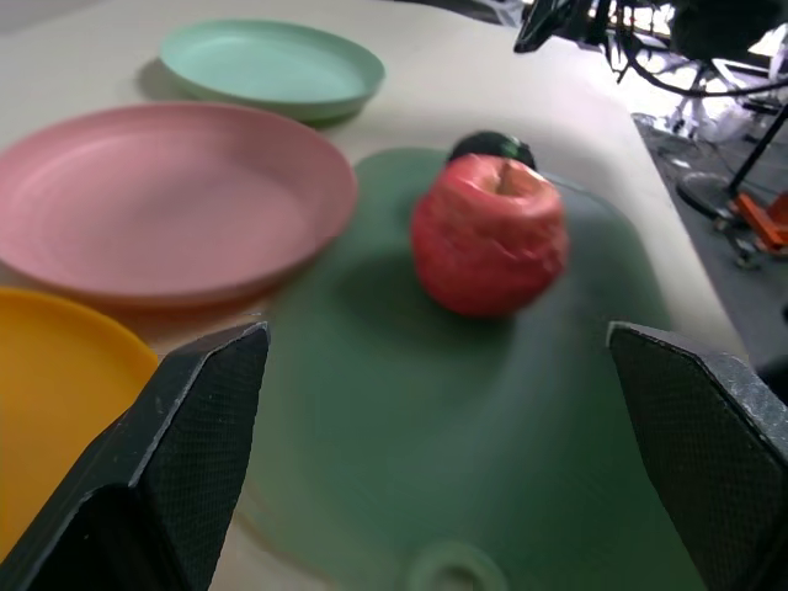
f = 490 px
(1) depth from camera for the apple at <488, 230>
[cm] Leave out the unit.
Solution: 20.4
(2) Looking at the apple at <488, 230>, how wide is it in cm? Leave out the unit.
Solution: 7.0
